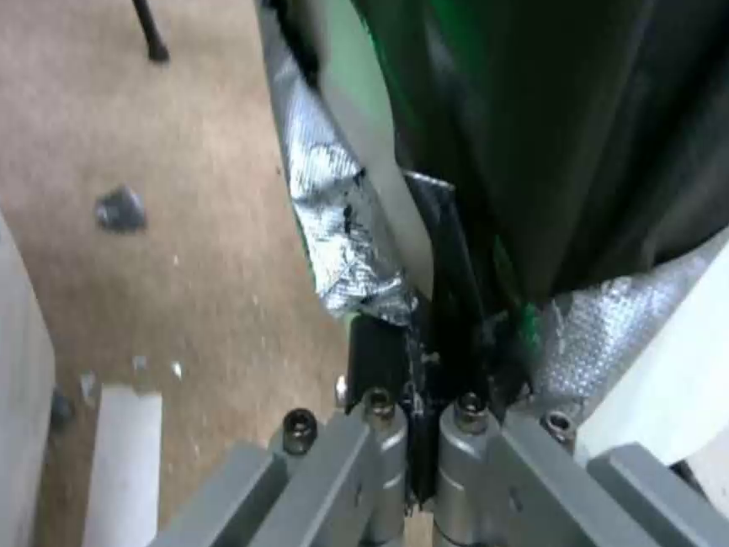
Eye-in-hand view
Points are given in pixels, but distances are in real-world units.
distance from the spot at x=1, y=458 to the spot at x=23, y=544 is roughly 65 mm
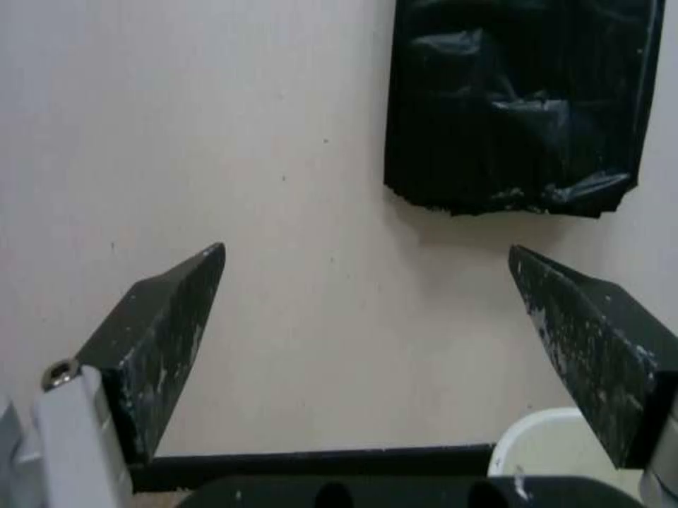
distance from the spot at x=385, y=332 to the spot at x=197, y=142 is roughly 368 mm
